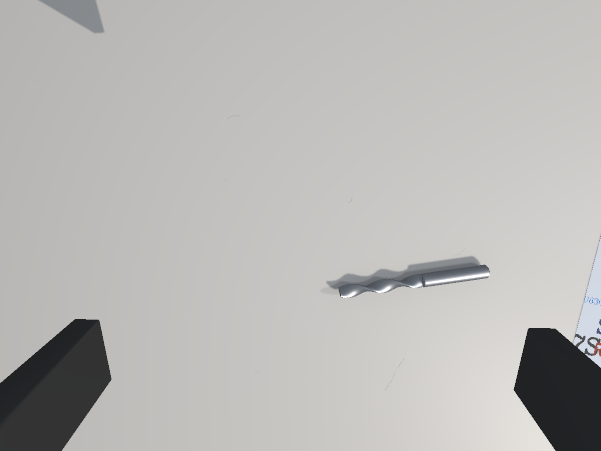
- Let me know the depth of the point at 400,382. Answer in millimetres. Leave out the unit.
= 276
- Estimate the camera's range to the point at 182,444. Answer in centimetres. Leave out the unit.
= 26.8
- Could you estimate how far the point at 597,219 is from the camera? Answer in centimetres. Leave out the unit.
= 27.5
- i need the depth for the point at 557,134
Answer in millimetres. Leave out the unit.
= 268
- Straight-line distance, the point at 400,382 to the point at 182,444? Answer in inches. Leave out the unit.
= 6.5
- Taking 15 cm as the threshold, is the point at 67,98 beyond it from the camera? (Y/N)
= Y.
